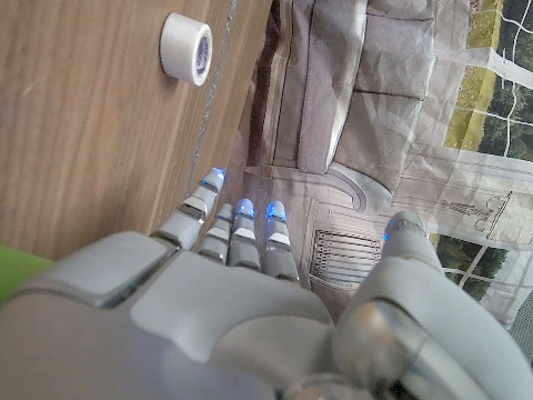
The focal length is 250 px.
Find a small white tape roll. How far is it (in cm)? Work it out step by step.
Pixel: (187, 40)
Edge pixels: (160, 40), (210, 57)
Size in pixels = √((210 − 160)² + (57 − 40)²) = 53 px
Actual size ≈ 3.9 cm
Depth = focal length × actual size / size in pixels = 250 × 3.9 / 53 = 18.4 cm
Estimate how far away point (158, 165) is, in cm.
23.4
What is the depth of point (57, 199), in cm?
13.1
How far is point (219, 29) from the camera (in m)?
0.29
